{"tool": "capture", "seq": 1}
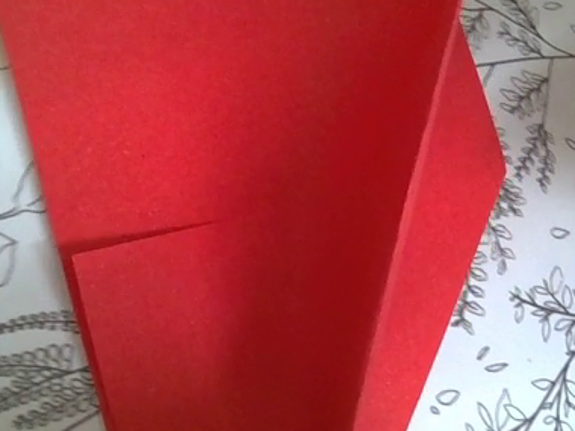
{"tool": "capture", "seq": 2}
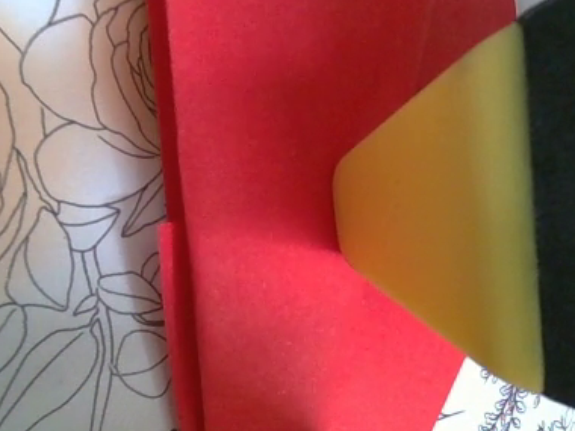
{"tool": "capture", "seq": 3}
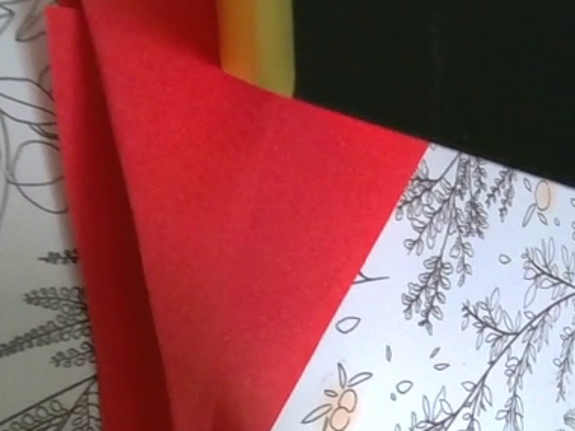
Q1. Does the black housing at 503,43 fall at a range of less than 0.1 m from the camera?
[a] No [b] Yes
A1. [b] Yes

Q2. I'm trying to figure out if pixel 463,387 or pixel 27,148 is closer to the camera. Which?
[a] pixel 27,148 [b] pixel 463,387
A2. [a] pixel 27,148

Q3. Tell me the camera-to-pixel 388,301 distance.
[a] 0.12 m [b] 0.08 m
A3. [a] 0.12 m

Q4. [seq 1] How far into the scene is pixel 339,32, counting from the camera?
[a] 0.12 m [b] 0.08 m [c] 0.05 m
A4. [a] 0.12 m

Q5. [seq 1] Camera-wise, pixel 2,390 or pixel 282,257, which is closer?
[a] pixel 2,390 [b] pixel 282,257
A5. [a] pixel 2,390

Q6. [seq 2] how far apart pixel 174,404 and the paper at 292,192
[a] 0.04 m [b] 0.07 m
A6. [a] 0.04 m

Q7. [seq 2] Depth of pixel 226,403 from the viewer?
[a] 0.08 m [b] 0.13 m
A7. [a] 0.08 m

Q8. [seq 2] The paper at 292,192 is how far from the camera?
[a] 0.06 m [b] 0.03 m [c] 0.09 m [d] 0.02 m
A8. [c] 0.09 m

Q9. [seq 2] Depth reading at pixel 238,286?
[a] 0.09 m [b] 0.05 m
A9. [a] 0.09 m

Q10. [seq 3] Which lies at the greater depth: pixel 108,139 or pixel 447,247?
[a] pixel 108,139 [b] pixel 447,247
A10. [b] pixel 447,247

